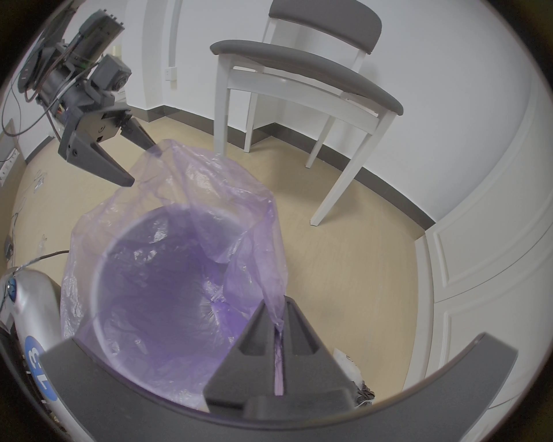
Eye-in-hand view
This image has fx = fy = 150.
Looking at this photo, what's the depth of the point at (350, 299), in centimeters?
40.1 cm.

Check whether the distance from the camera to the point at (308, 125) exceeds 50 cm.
Yes.

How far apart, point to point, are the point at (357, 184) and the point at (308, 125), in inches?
17.5 in.

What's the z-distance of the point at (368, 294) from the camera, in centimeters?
42.3 cm.

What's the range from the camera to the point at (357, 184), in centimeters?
80.0 cm.

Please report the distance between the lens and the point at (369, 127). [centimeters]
25.0 cm.

